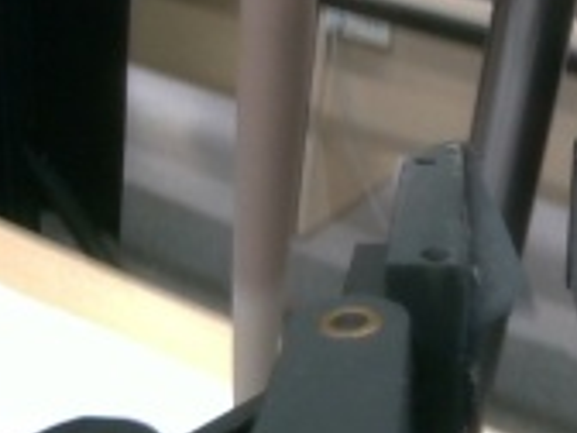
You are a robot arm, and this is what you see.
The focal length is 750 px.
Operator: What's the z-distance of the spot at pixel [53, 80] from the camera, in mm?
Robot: About 1598mm.
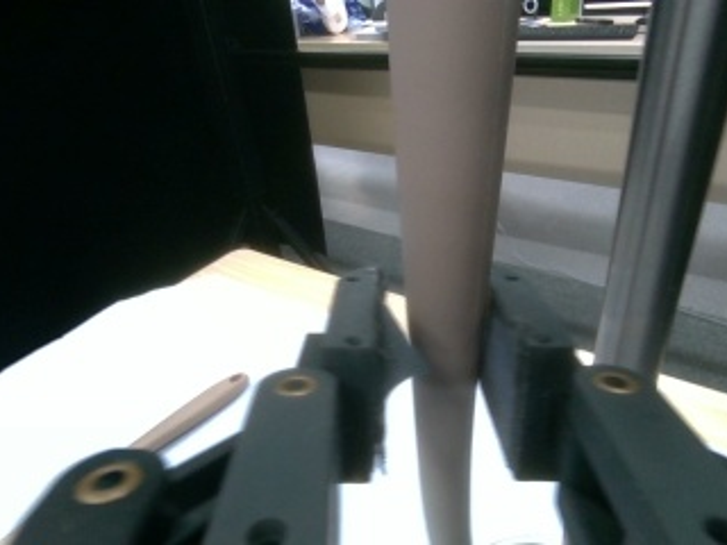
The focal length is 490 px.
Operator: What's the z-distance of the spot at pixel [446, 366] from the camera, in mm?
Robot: About 85mm.
